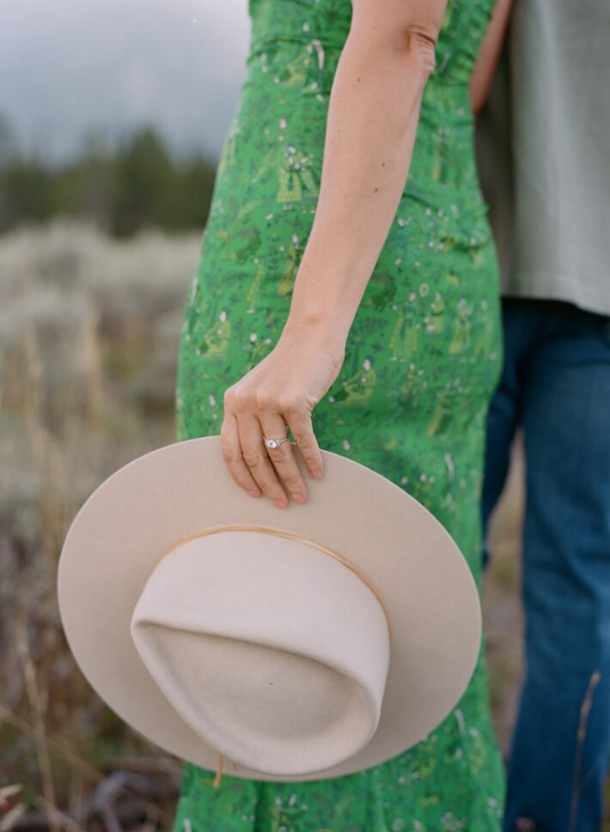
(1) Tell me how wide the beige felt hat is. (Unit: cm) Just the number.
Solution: 35.4
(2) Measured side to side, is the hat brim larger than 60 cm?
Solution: No.
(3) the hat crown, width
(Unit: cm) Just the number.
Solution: 18.1
